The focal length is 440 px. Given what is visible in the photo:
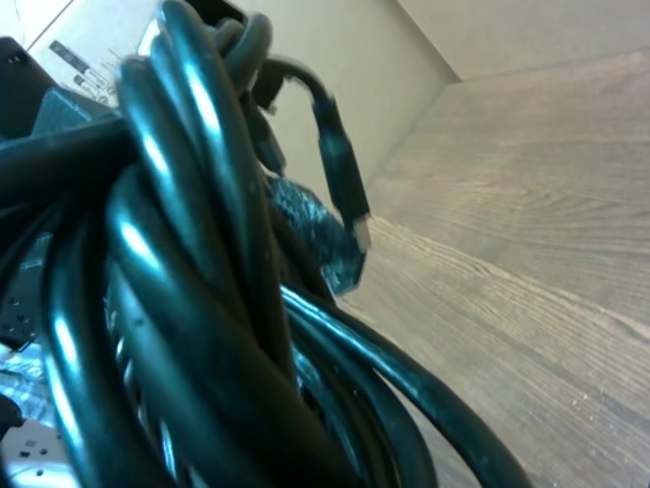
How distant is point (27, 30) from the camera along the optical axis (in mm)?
800

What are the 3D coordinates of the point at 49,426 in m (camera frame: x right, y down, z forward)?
(-0.256, 0.169, 0.416)

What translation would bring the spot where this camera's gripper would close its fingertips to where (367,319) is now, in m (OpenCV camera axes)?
(0.067, 0.088, 0.619)

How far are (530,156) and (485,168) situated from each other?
0.270 feet

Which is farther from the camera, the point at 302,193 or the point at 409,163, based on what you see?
the point at 409,163

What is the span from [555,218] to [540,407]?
240mm

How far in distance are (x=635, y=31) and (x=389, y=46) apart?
0.53 meters

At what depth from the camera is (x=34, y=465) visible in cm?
39.4

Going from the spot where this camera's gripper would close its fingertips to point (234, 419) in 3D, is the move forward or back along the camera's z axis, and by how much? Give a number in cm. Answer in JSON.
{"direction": "back", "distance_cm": 2.8}

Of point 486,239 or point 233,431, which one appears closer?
point 233,431

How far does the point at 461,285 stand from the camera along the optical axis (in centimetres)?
59.7

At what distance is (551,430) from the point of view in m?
0.39

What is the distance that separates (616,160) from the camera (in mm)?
516

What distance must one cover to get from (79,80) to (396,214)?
2.148 feet

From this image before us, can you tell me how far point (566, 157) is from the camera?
0.59m

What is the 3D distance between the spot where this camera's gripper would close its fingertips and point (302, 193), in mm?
104

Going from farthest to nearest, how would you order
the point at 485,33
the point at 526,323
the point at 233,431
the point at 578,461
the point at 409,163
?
the point at 409,163 > the point at 485,33 > the point at 526,323 > the point at 578,461 > the point at 233,431

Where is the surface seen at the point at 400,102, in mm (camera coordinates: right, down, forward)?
(181, -339, 1045)

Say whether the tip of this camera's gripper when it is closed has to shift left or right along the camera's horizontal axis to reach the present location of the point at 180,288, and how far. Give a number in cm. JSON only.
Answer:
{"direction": "left", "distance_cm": 2.6}

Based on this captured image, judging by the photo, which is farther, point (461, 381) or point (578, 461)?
point (461, 381)

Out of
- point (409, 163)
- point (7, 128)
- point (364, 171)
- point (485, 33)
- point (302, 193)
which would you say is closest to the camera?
point (302, 193)

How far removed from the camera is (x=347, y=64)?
98.3 cm

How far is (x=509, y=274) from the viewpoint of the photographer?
53.9 centimetres

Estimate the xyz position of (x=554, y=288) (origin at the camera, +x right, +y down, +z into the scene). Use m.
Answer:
(0.256, 0.049, 0.478)

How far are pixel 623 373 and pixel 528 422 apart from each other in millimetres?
96

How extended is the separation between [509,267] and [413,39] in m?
0.69

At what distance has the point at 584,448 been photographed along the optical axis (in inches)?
14.24
